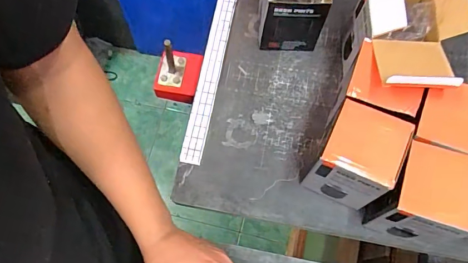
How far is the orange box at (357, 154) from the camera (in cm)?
53.0
